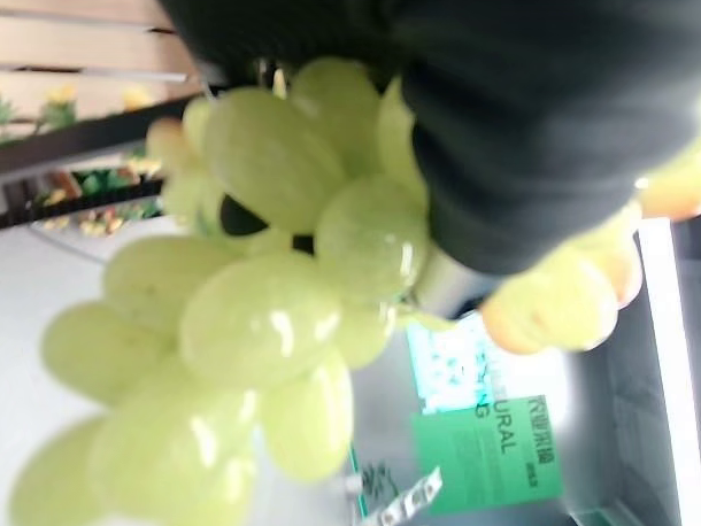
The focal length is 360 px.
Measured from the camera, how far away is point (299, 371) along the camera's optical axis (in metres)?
0.07

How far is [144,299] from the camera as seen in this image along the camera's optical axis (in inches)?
3.26

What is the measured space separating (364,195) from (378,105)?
23mm

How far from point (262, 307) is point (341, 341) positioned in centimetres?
2.8

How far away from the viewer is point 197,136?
11.6 centimetres

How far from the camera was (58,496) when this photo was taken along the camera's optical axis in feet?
0.23

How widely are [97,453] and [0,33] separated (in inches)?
28.67

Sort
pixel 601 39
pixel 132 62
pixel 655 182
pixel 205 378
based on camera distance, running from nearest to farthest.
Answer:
1. pixel 601 39
2. pixel 205 378
3. pixel 655 182
4. pixel 132 62

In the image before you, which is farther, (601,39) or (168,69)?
(168,69)

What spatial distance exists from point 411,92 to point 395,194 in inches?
0.76

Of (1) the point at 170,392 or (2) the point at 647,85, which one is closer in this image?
(2) the point at 647,85

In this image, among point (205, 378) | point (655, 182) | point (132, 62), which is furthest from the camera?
point (132, 62)

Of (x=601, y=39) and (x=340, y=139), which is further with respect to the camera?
(x=340, y=139)

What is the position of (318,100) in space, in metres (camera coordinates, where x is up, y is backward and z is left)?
(0.035, -0.082, 0.007)

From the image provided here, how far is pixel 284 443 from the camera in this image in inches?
3.17

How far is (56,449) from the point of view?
0.07 meters

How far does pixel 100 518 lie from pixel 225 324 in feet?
0.16

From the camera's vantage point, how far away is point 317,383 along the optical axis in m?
0.08

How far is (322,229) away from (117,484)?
0.06 m

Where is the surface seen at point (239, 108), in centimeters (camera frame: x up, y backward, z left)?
(3.1, -7.7, 2.3)

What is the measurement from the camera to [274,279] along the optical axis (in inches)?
2.74

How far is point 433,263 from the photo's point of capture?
0.260 feet

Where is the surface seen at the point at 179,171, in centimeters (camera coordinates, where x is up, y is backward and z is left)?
(2.9, -12.0, 5.5)
